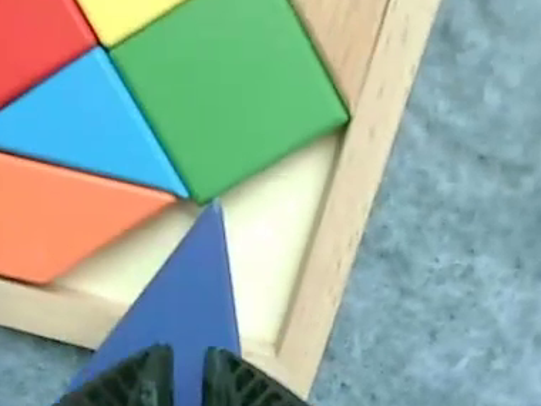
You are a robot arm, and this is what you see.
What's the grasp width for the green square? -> roughly 3.5 centimetres
